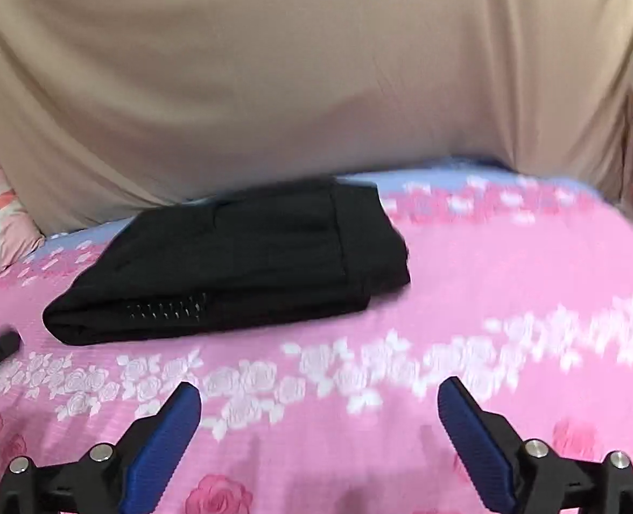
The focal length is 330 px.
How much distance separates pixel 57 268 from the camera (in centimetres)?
45.6

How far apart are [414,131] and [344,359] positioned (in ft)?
1.328

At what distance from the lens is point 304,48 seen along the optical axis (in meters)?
0.377

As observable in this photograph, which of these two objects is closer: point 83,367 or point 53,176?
point 83,367

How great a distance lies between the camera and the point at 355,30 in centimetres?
36.3

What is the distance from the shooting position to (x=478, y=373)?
7.25 inches

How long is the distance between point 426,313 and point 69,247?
652 mm

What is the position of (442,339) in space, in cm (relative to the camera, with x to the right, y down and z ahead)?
(8.8, 5.7, 21.7)

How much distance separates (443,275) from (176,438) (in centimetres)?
25.8

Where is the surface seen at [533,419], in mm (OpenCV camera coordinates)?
(127, 91, 146)

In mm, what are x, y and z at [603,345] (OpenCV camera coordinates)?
(220, 60, 176)

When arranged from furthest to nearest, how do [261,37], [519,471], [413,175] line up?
1. [413,175]
2. [261,37]
3. [519,471]

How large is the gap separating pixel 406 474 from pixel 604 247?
359 mm

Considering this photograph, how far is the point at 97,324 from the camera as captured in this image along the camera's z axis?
263 millimetres

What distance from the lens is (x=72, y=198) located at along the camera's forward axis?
21.98 inches

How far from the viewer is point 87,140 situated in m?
0.463

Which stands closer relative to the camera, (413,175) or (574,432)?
(574,432)

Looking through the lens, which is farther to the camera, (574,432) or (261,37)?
(261,37)

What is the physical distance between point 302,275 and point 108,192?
0.518 m

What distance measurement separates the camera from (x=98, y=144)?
1.548 feet

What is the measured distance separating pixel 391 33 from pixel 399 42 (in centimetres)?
1.8

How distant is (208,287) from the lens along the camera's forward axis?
0.247m

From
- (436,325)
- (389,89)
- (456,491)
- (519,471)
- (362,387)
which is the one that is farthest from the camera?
(389,89)
